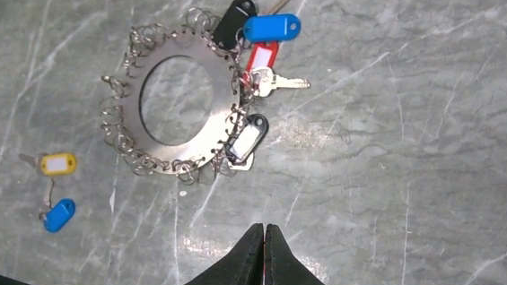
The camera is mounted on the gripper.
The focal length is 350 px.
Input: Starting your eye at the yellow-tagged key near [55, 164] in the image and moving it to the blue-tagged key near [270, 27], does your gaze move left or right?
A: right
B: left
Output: A: right
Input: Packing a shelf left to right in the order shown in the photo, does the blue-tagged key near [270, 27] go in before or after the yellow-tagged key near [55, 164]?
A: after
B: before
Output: A: after
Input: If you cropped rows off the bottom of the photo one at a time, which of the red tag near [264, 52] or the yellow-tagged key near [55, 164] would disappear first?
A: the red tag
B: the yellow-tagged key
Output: B: the yellow-tagged key
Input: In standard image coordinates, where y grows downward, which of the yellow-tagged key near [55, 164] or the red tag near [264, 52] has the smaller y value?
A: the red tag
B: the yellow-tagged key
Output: A: the red tag
